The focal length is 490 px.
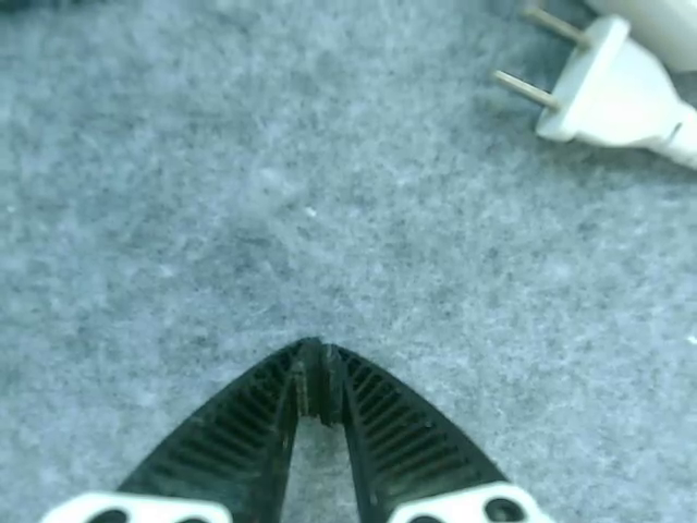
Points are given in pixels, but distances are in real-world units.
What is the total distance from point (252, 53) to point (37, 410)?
0.324 ft

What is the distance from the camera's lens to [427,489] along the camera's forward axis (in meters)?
0.077

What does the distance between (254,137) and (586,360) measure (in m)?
0.093

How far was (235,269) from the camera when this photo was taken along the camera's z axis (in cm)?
11.2

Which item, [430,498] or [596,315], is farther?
[596,315]

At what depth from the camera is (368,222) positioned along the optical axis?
0.110m

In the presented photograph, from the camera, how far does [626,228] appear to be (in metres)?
0.112

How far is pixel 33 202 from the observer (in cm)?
10.9

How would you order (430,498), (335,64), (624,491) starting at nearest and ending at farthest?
(430,498) < (335,64) < (624,491)

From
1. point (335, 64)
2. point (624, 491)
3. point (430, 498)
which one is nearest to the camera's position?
point (430, 498)

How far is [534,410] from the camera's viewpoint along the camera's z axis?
12.0cm

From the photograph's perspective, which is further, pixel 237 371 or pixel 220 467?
pixel 237 371

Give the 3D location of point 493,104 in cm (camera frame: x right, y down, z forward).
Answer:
(2.9, -3.4, 10.6)

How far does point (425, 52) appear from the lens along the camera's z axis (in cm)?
10.3

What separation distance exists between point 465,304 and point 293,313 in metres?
0.040

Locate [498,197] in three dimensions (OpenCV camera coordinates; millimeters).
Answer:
(31, -14, 110)

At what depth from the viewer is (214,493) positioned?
7.4 cm

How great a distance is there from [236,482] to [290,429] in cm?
2.2

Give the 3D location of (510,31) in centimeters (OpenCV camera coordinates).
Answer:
(3.1, -4.8, 10.3)

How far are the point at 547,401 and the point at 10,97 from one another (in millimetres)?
140

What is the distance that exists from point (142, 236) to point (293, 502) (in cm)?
7.5

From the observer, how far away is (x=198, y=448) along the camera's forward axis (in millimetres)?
83

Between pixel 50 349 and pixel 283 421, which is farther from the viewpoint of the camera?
pixel 50 349
